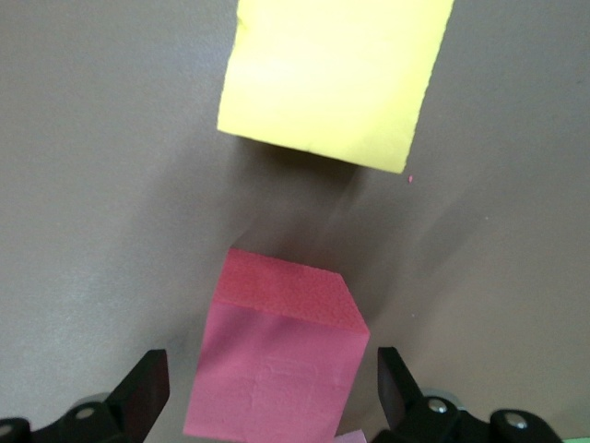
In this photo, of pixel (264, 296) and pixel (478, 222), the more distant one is pixel (478, 222).
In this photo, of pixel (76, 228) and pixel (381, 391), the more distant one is pixel (76, 228).
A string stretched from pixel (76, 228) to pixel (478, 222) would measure 20 centimeters.
